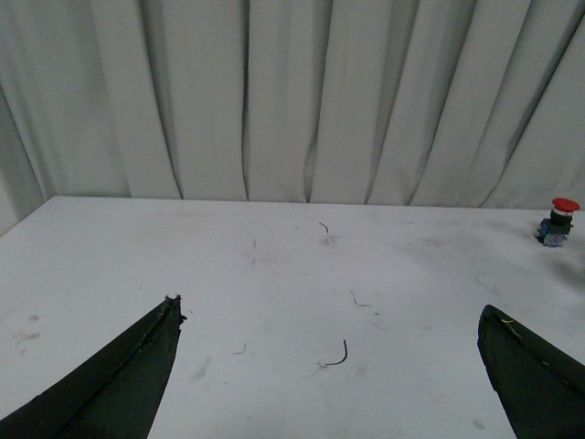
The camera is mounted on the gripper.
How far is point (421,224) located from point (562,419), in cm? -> 60.1 cm
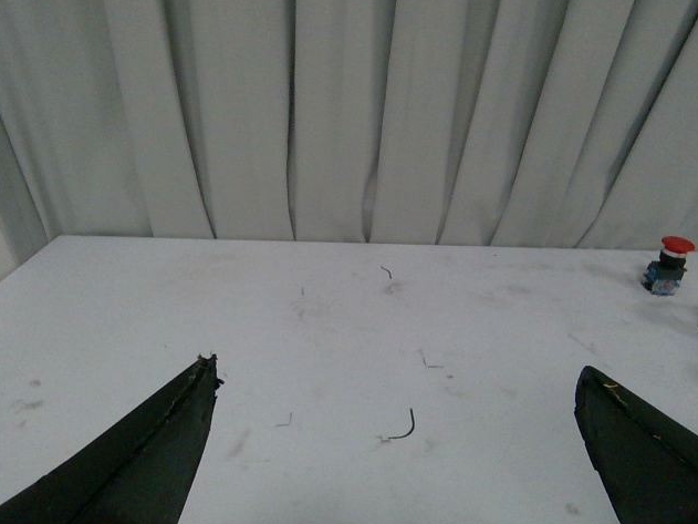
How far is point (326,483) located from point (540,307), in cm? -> 36.3 cm
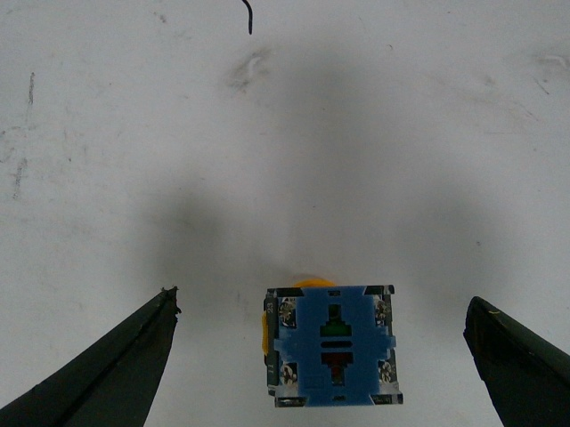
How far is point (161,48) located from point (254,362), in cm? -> 17.6 cm
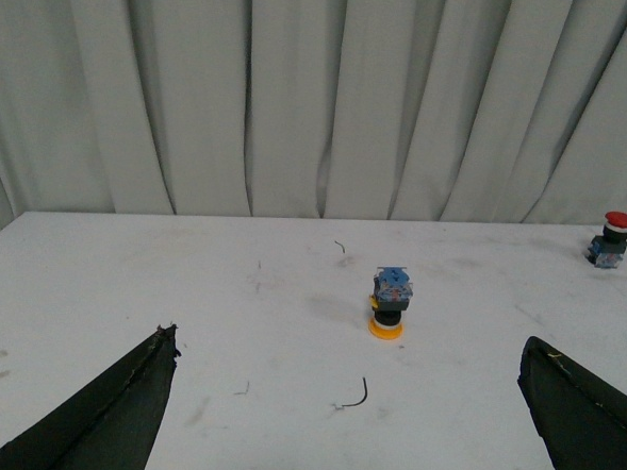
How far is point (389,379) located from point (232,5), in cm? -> 45.4 cm
